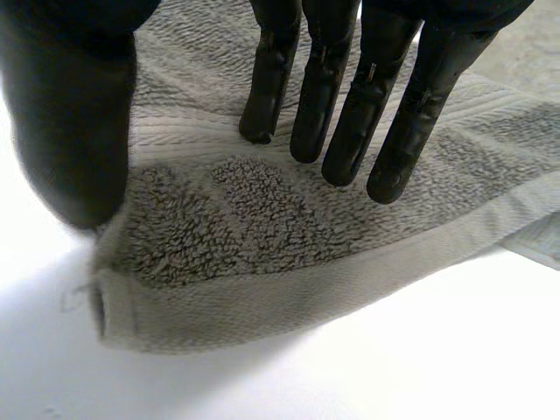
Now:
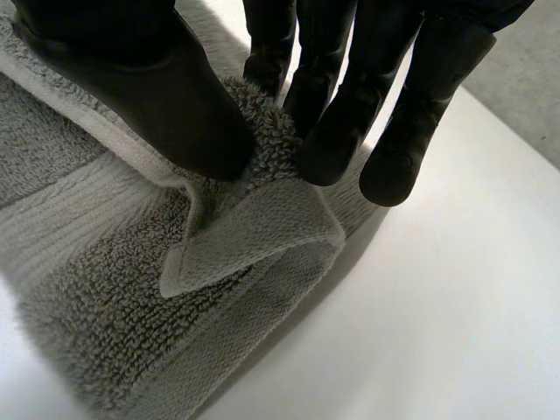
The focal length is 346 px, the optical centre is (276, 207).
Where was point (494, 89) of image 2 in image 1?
out of view
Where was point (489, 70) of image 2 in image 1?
out of view
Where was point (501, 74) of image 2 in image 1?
out of view
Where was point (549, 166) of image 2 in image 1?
out of view
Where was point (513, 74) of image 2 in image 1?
out of view
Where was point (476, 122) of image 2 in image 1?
out of view
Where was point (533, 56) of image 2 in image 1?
out of view
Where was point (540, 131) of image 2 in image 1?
out of view
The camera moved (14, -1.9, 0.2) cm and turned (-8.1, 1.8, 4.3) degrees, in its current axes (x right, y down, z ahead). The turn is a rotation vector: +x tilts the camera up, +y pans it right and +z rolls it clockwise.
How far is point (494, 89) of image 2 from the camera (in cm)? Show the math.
Same point in image 1: out of view, so can't triangulate
Estimated depth ≈ 51.1 cm
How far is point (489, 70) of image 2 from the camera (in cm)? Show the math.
Same point in image 1: out of view, so can't triangulate
Estimated depth ≈ 50.7 cm
